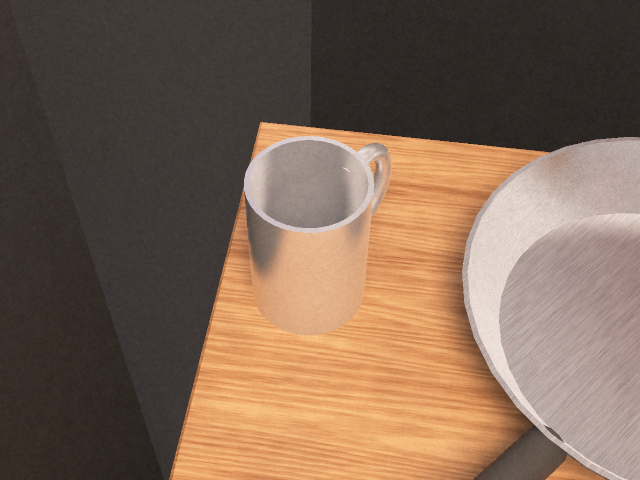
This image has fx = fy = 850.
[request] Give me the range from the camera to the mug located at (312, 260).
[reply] 0.430 meters
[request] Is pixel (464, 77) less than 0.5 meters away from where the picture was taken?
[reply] no
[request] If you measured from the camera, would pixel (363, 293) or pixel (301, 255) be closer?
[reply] pixel (301, 255)
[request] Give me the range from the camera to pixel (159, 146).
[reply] 1.852 meters
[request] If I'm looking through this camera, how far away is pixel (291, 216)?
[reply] 0.498 meters
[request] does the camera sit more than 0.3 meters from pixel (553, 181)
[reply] yes
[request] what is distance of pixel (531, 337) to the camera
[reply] 0.482 meters
